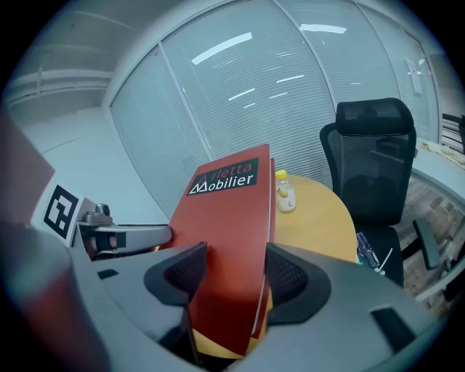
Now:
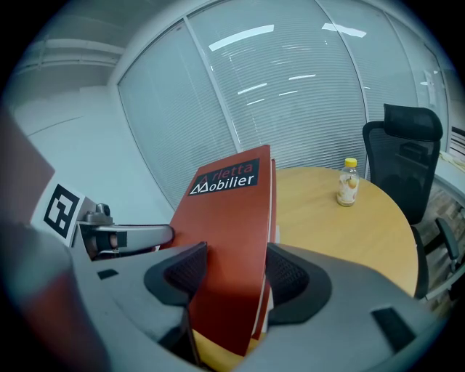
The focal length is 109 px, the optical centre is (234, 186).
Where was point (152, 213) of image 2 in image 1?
[148, 220]
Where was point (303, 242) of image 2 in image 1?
hidden
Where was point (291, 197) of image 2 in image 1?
hidden
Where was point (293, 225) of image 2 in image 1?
hidden
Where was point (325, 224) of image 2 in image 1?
hidden
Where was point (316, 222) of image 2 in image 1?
hidden
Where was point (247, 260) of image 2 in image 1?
on the gripper
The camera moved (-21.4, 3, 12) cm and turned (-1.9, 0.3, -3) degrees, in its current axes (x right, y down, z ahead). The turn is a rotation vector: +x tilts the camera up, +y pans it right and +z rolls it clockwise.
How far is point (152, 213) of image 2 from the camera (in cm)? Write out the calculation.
Match in image 1: (148, 220)
Lens distortion: too large to triangulate
Depth ≈ 107.9 cm
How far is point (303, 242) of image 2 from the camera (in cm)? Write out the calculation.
Match in image 1: hidden, so can't triangulate
Depth ≈ 27.1 cm
